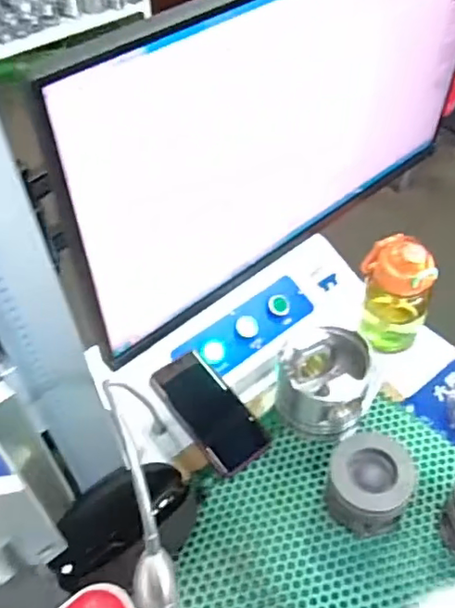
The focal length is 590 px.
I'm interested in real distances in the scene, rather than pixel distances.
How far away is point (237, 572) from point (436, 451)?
284 mm

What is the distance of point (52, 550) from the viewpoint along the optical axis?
364 mm

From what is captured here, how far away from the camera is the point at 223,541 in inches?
25.54

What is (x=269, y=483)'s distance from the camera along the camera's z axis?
697 mm

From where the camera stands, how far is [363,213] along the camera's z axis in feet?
8.126

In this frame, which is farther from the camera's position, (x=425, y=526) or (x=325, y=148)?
(x=325, y=148)

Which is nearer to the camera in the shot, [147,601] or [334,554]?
[147,601]

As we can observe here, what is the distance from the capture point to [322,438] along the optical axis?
0.738 meters

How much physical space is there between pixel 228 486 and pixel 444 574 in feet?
0.835

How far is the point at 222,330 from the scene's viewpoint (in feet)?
2.636

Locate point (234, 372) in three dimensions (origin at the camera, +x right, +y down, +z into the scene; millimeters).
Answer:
(10, 93, 796)

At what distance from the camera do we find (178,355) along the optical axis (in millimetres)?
785

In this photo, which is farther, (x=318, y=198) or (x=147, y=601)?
(x=318, y=198)

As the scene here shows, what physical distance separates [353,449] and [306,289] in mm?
304

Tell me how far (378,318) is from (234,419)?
263 millimetres

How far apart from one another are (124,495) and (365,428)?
1.005 ft

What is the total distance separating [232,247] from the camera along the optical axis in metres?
0.787

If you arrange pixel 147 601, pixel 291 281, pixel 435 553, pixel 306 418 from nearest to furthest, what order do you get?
pixel 147 601 < pixel 435 553 < pixel 306 418 < pixel 291 281

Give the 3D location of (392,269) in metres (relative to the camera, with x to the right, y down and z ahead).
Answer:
(0.211, -0.044, 0.752)

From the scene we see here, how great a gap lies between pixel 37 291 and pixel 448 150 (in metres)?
2.408

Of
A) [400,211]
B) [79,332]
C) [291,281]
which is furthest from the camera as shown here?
[400,211]

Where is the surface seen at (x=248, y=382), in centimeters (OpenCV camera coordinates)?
(2.9, 10.6, 79.2)

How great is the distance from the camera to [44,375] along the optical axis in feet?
1.596
